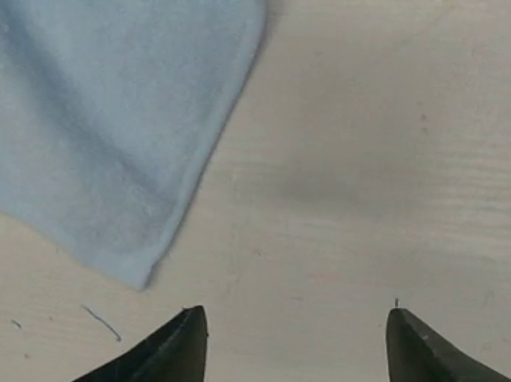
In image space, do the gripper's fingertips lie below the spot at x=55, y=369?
no
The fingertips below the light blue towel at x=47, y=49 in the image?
yes
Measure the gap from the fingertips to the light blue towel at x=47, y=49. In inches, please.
6.0
